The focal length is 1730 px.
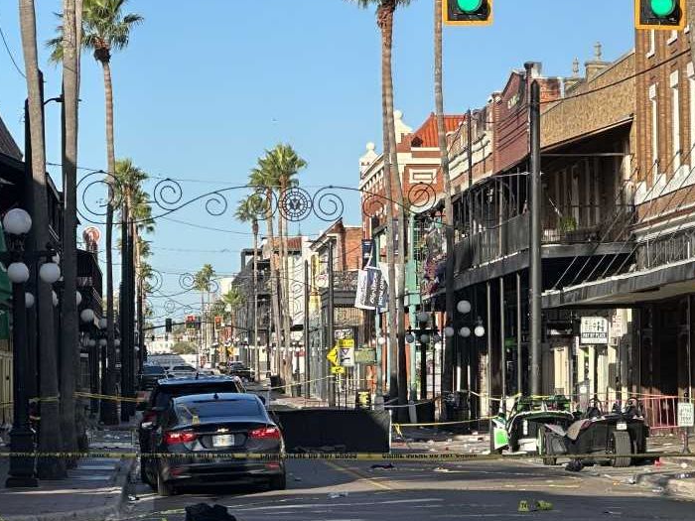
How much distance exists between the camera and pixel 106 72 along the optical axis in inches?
2873

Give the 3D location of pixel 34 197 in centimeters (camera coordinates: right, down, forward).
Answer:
(-517, -103, 2877)

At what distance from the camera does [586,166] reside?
171 ft

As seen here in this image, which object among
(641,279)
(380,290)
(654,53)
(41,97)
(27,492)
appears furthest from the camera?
(380,290)

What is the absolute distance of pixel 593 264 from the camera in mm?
47890

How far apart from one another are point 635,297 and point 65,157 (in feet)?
47.8

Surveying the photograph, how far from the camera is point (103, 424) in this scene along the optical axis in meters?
61.0

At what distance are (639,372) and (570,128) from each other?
8618 millimetres

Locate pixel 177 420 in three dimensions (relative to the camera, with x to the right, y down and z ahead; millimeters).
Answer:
(-2397, 2253, 24461)

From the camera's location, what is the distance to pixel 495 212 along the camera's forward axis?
61.3m

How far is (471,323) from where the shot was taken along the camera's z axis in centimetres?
6007

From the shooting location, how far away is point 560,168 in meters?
54.7

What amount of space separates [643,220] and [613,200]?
311cm

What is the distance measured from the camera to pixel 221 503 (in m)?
22.5

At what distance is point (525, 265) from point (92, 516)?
82.9 feet

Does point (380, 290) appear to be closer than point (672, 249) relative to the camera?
No

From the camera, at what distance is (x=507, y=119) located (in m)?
58.3

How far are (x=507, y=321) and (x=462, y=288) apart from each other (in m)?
5.95

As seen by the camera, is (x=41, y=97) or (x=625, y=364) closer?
(x=41, y=97)

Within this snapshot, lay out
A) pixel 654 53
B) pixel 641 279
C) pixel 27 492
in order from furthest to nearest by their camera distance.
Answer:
pixel 654 53 → pixel 641 279 → pixel 27 492

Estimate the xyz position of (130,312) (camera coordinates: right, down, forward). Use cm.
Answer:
(-879, 210, 7052)

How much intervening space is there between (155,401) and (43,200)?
3.98 metres

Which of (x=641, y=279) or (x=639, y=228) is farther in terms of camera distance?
(x=639, y=228)
